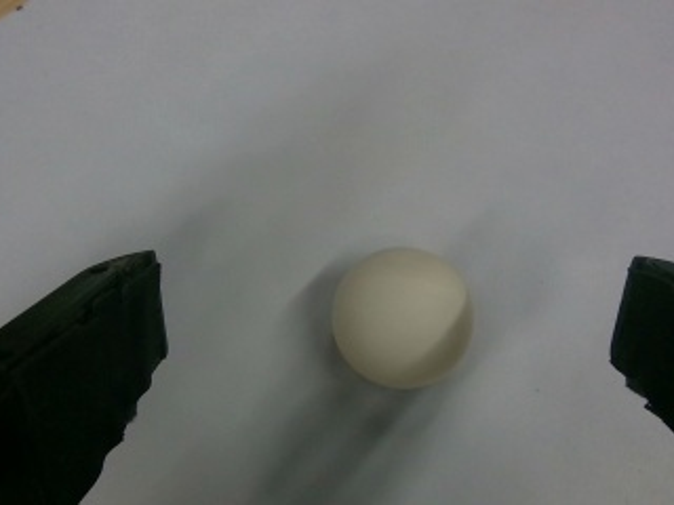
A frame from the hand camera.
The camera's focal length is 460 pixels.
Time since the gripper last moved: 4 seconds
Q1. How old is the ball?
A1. I can't tell the ball's age from the photo.

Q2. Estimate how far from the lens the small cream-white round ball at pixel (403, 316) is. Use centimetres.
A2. 11.5

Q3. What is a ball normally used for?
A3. A ball is normally used for playing games or sports.

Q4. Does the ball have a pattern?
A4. No, it looks plain

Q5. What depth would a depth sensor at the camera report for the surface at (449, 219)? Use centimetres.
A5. 16.2

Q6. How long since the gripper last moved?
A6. The gripper last moved 4 seconds ago.

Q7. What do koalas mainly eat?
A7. Eucalyptus leaves

